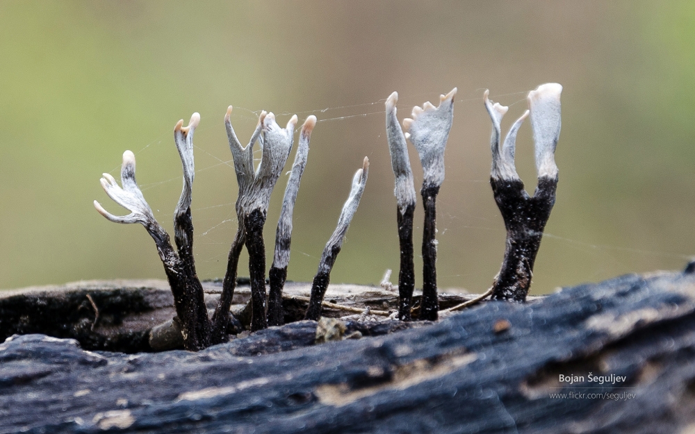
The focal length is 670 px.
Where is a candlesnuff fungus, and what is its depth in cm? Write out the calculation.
Pixel: (183, 236)
Edge pixels: (129, 151), (198, 348)
Apparent span = √((198 - 129)² + (348 - 151)²) = 209 px
Actual span ≈ 3.4 cm
Distance = focal length · actual span / apparent span = 670 · 3.4 / 209 = 10.9 cm
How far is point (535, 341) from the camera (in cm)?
8.1
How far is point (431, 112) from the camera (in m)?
0.106
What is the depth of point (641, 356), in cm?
7.7
